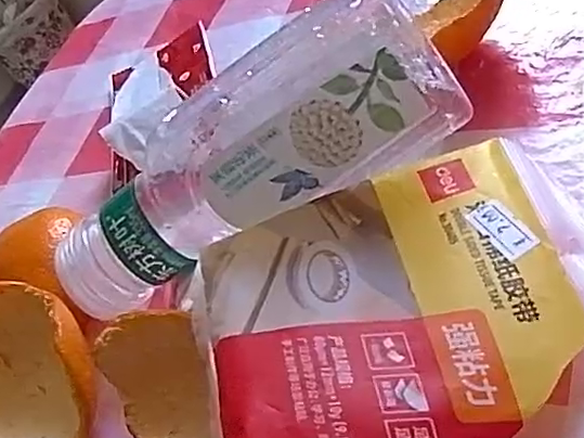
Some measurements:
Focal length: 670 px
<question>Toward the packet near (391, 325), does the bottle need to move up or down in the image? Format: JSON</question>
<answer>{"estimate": "down"}</answer>
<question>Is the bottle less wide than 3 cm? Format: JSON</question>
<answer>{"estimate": false}</answer>
